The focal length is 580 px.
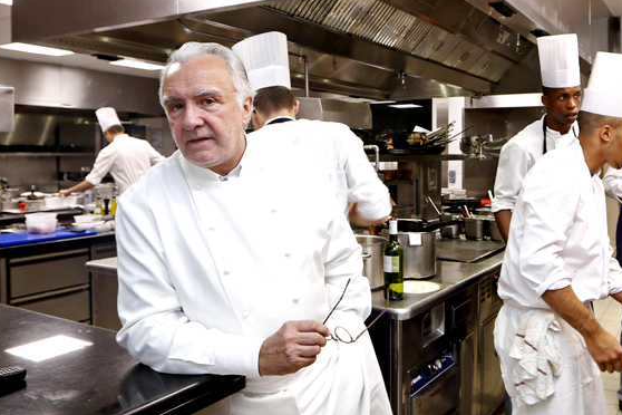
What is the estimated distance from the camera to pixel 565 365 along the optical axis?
207 cm

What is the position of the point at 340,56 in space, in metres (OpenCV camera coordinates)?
(0.19, -0.98, 3.75)

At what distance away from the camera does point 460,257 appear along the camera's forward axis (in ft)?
10.8

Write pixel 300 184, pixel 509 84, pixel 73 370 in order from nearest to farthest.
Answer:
pixel 73 370
pixel 300 184
pixel 509 84

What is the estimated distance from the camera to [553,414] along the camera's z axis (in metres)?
2.06

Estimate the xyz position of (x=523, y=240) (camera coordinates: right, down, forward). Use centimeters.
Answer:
(76, 12, 206)

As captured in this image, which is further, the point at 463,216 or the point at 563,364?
the point at 463,216

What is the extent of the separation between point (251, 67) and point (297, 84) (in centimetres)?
163

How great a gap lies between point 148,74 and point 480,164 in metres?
5.33

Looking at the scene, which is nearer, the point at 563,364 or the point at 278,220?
the point at 278,220

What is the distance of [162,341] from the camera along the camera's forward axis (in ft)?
4.43

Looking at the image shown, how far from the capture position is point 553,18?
3.48 metres

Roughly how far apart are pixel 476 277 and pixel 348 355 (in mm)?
1447

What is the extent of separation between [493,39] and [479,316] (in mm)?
2250

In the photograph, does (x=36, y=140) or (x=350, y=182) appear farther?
(x=36, y=140)

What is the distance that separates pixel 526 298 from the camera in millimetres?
2145

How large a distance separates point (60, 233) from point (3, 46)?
11.4 feet

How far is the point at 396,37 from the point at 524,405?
102 inches

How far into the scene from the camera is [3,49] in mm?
7102

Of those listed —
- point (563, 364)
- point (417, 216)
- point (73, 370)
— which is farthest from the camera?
point (417, 216)

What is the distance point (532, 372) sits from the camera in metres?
2.05

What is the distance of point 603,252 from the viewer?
7.03 ft

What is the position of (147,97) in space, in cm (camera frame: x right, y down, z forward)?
(-266, -179, 939)
